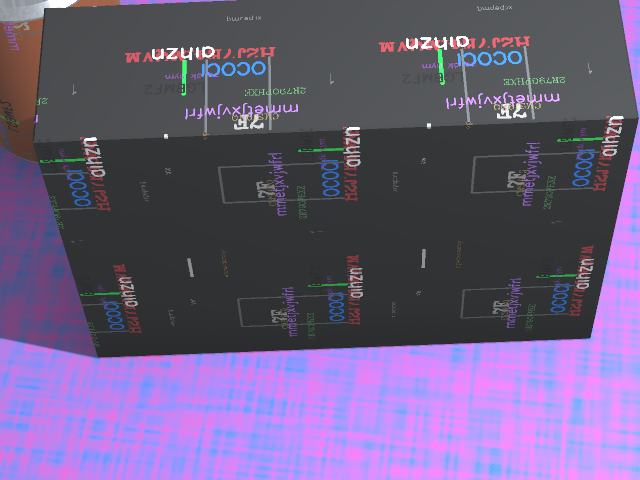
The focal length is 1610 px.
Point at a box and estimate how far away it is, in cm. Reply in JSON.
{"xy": [334, 169], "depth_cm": 58.7}
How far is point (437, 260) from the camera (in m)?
0.642
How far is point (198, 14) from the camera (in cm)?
59.8
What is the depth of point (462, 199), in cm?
60.6
